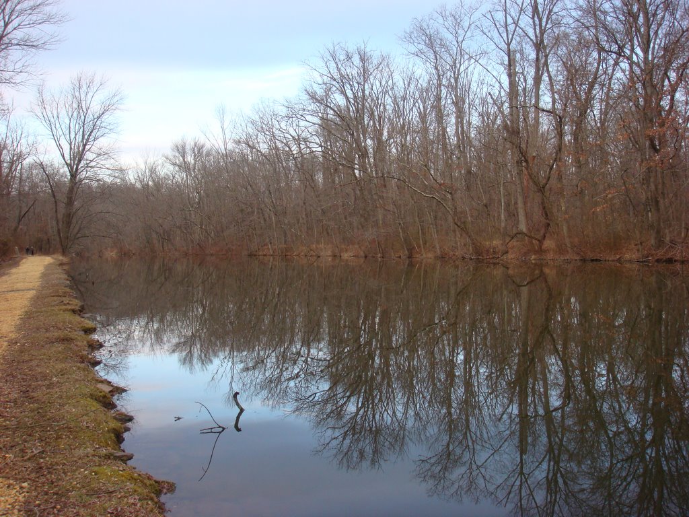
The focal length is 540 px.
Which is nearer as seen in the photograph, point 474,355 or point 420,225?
point 474,355

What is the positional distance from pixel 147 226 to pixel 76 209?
53.0 ft

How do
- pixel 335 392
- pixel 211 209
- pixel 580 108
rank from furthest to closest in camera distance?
1. pixel 211 209
2. pixel 580 108
3. pixel 335 392

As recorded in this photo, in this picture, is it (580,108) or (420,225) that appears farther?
(420,225)

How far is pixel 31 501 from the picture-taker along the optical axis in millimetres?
3416

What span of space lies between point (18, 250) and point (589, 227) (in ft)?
125

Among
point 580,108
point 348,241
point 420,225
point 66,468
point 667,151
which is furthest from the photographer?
point 348,241

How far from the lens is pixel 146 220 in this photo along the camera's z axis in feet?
191

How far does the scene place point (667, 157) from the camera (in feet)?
64.2

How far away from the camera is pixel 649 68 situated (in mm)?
20281

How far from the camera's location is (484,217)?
98.9ft

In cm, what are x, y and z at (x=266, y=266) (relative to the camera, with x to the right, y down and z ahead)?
(-466, 50, 3195)

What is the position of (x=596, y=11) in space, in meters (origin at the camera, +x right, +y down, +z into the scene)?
(10.14, -9.95, 21.64)

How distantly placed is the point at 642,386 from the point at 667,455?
6.33ft

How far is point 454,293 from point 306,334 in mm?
5941

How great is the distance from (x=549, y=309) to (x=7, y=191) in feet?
107

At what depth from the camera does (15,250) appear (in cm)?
3756

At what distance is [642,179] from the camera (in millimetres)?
21500

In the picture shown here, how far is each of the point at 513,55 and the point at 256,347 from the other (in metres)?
23.0

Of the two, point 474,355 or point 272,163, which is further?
point 272,163

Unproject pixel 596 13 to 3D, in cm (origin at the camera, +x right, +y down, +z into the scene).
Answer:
(1015, -988, 2167)

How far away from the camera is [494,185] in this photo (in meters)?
30.1

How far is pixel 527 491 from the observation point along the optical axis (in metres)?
4.20
